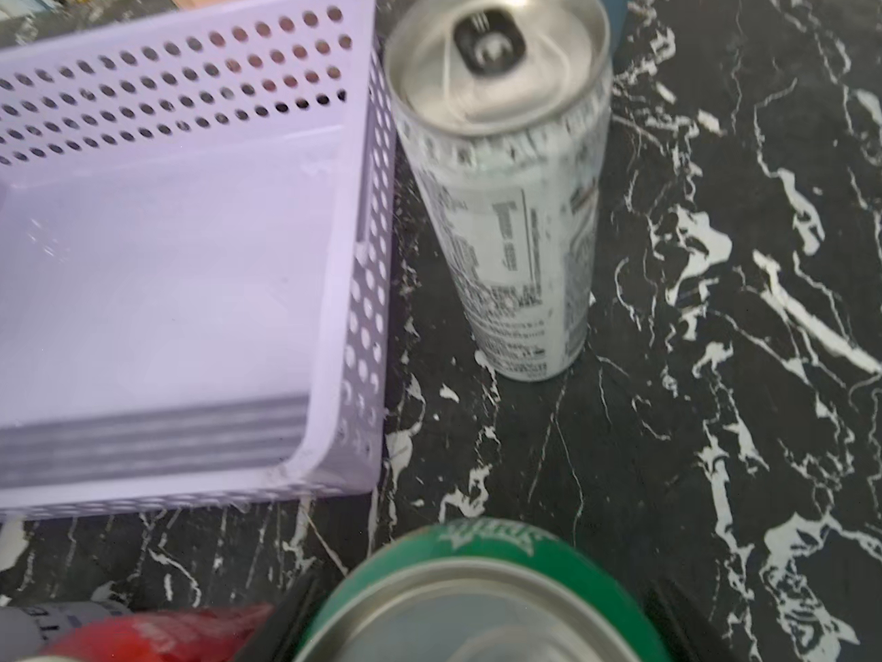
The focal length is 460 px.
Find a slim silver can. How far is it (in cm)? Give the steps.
Position in the image: (498, 52)
Edge pixels: (414, 173), (598, 173)
Size in pixels = 598 - 414 = 184 px
Actual size ≈ 4.9 cm
Distance = focal length × actual size / size in pixels = 460 × 4.9 / 184 = 12.2 cm
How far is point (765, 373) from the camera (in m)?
0.21
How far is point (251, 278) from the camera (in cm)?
28.4
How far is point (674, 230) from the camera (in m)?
0.25
